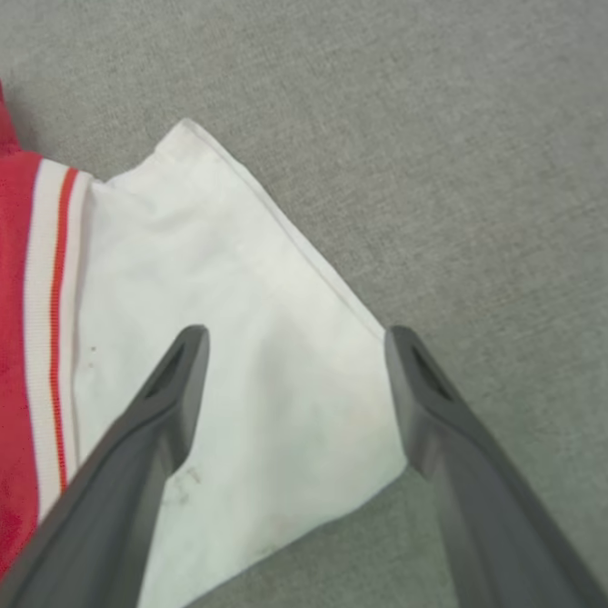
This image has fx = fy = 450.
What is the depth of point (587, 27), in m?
0.154
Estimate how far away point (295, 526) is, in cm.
13.2
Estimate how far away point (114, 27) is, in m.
0.196
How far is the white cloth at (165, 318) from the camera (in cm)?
15.3
